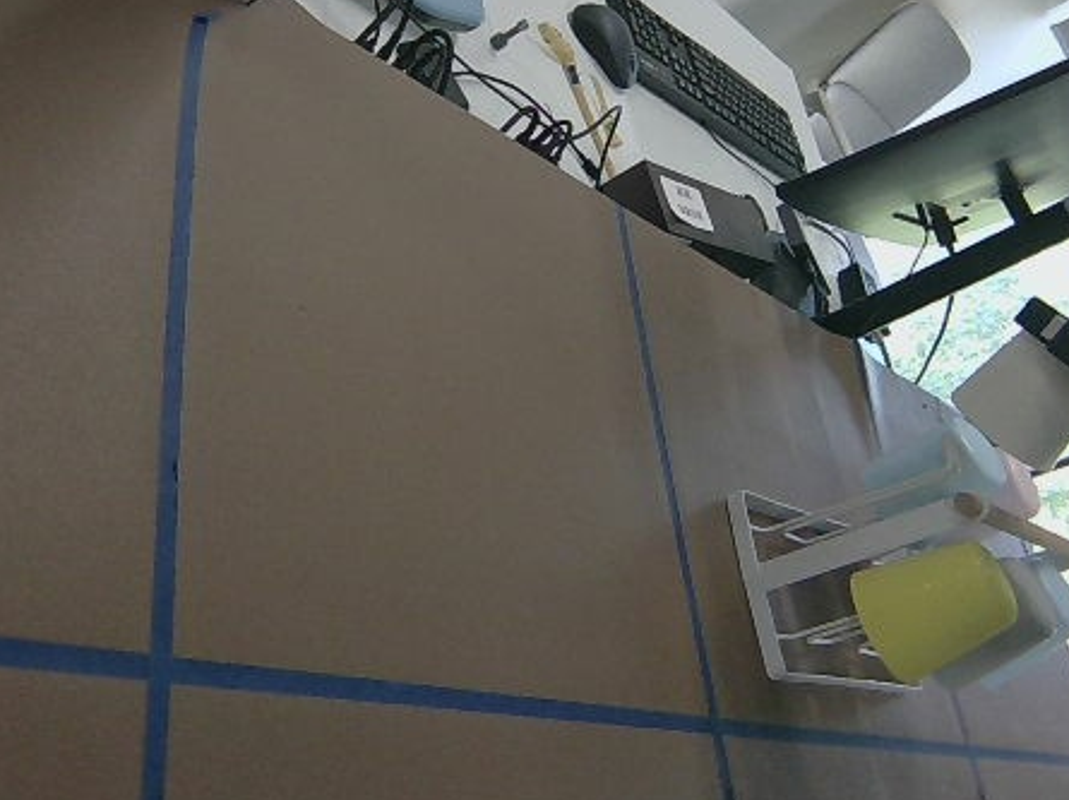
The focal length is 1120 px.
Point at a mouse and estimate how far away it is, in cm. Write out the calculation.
Position in the image: (601, 27)
Edges: (581, 6), (636, 73)
Apparent size = √((636 - 581)² + (73 - 6)²) = 87 px
Physical size ≈ 9.8 cm
Distance = focal length × physical size / apparent size = 1120 × 9.8 / 87 = 126.2 cm
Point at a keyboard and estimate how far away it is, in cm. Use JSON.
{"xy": [681, 70], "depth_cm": 140.4}
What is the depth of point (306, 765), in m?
0.46
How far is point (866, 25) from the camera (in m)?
2.64
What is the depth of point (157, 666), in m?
0.43
